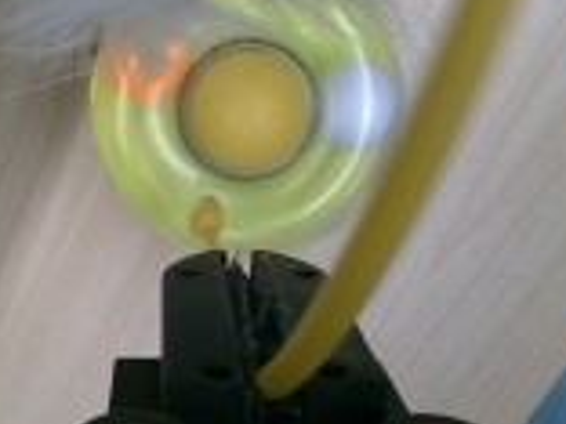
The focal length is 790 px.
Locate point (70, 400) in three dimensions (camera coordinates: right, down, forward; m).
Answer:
(-0.081, 0.072, 0.288)

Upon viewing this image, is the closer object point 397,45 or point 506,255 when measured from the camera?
point 397,45

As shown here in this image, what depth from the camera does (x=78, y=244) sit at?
0.28 metres

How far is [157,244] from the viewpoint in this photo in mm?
280

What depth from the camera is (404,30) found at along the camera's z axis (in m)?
0.28

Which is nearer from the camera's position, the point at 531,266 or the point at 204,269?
the point at 204,269

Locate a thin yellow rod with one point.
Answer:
(419, 154)

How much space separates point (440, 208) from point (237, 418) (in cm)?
22.1

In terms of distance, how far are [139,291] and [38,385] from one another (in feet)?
0.18

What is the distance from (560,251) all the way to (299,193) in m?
0.13

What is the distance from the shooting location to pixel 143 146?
21.5 cm

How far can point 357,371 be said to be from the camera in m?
0.09

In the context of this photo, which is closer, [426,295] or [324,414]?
[324,414]

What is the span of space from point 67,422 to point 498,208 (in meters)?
0.18

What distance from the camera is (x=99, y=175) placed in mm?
272

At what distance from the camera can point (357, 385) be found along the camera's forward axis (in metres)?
0.08

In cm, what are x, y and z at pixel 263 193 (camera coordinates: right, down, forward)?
(-0.6, -0.5, 22.1)

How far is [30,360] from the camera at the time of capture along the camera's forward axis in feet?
0.93
